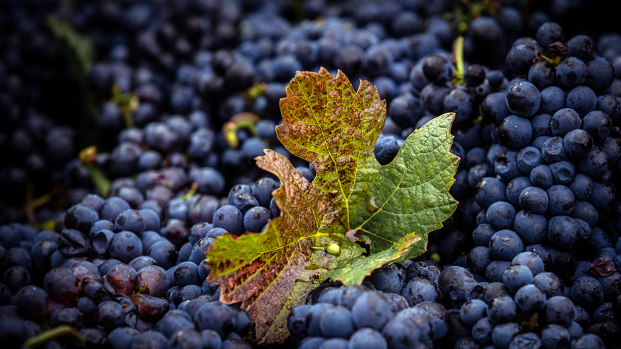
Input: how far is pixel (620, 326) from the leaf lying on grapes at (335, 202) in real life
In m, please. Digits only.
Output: 0.121
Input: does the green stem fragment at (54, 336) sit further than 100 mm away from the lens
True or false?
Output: true
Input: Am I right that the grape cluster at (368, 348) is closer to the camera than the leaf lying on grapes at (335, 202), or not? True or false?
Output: true
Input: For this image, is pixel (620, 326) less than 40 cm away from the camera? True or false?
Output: true
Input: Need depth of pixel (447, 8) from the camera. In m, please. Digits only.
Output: 0.385
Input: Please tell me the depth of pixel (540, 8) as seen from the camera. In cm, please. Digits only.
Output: 37.8
